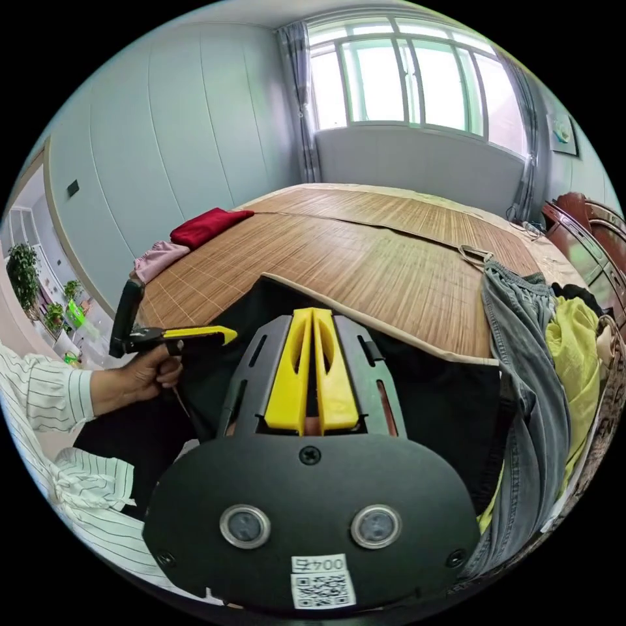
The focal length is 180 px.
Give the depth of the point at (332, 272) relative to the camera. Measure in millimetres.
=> 447 mm.
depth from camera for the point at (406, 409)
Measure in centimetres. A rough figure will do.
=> 20 cm.
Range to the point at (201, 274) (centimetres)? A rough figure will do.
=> 53 cm.
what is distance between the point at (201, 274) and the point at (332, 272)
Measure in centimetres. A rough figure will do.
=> 43 cm.
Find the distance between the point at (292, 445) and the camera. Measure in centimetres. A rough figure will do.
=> 5 cm.
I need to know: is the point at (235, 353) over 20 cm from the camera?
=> Yep.
